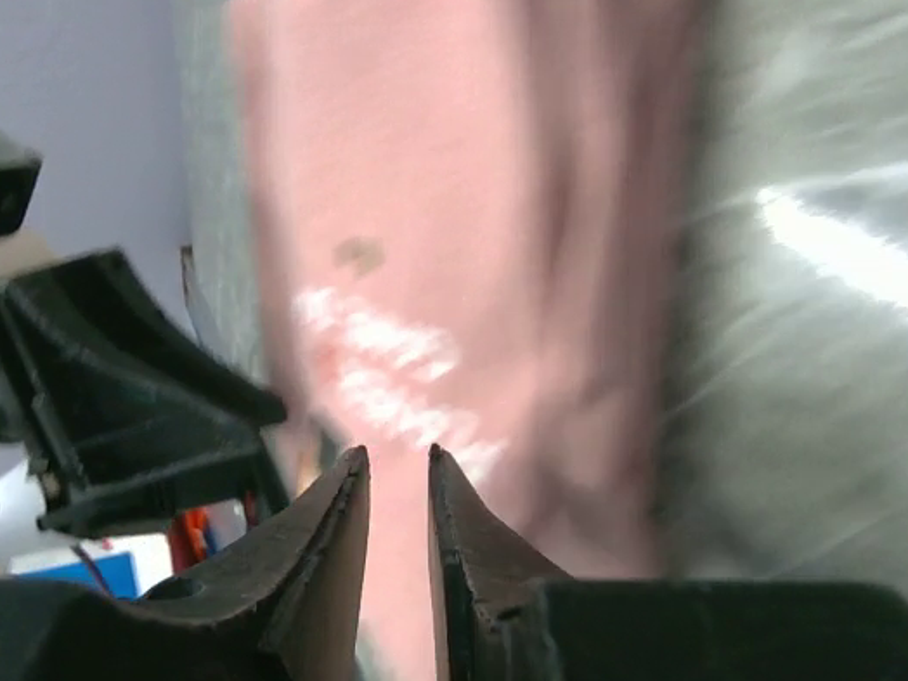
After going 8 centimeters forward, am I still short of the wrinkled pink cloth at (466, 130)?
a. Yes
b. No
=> b
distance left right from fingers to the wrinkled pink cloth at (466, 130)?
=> 1.5 centimeters to the right
